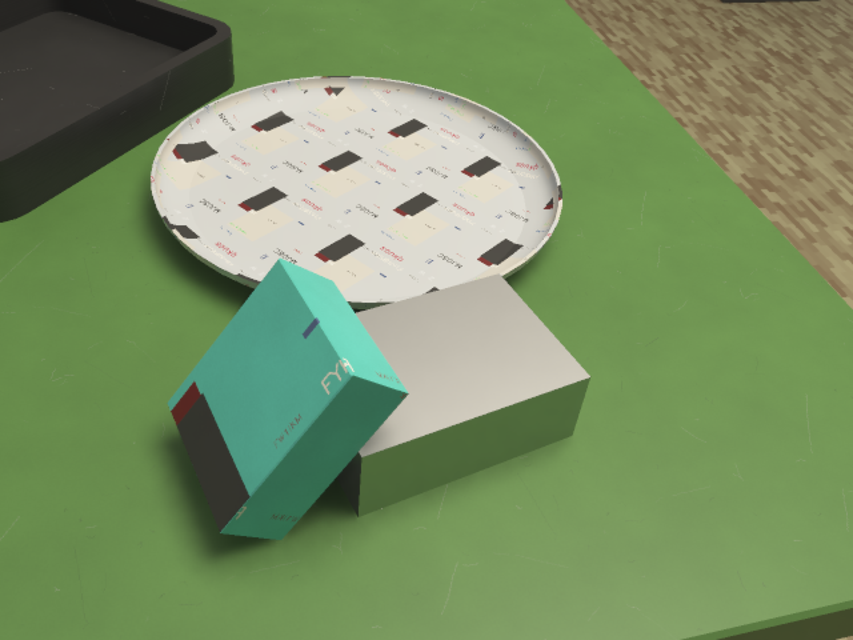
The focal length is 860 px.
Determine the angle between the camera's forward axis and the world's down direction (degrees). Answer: ~48 degrees
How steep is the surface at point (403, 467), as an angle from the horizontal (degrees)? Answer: ~90 degrees
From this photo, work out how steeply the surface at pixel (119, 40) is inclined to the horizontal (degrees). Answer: ~0 degrees
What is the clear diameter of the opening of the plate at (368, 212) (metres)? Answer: ~0.22 meters
